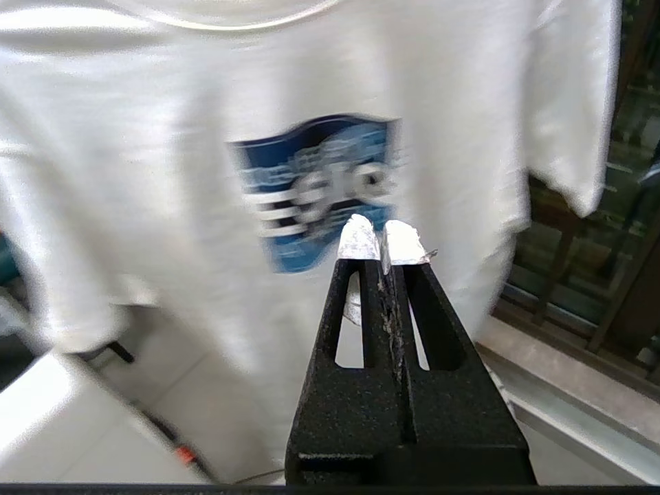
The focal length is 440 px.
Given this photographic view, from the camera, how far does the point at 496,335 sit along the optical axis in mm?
1046

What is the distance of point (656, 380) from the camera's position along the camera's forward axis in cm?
88.3

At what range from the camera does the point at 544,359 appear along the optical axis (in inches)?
39.01

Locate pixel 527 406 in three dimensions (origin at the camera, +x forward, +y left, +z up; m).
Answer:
(1.096, -0.495, -0.399)

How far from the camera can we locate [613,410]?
0.90 meters

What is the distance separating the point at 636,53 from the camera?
2.047 feet

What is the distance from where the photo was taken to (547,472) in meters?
1.07

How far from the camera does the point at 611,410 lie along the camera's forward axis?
90.1 cm

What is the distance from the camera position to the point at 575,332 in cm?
97.6

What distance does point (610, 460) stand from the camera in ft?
3.33
